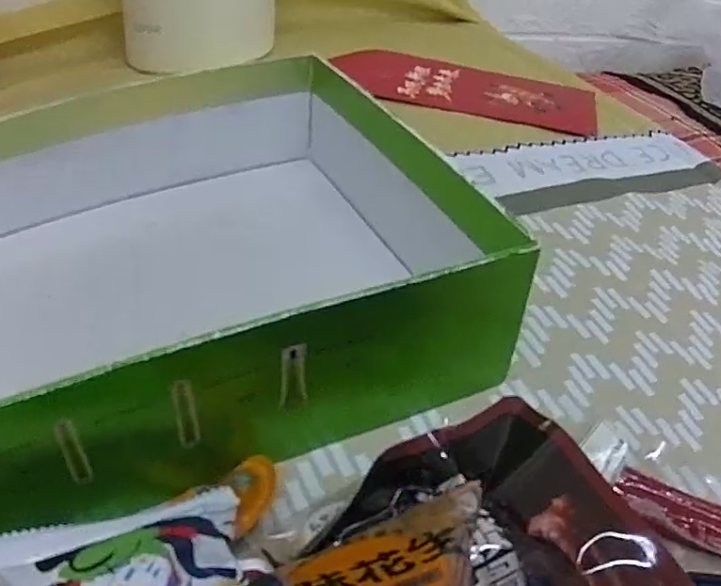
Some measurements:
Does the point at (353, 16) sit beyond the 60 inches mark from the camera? No
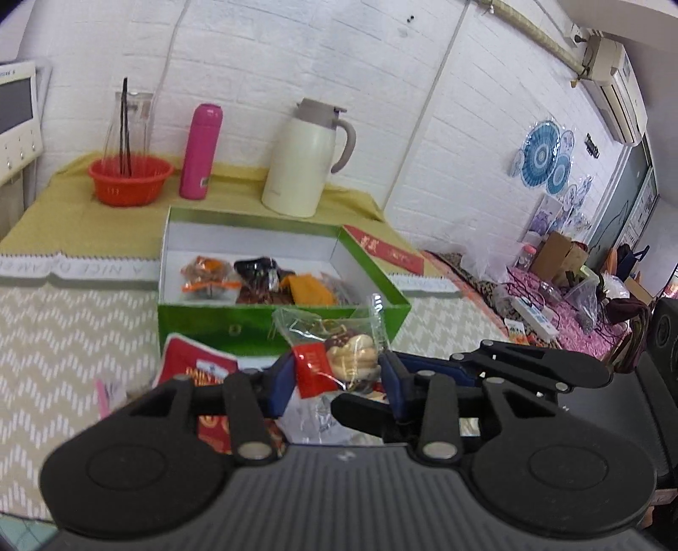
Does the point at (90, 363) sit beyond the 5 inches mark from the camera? Yes
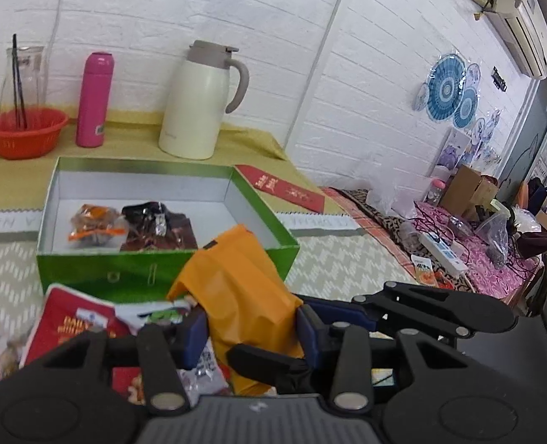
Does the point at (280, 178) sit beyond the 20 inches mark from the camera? Yes
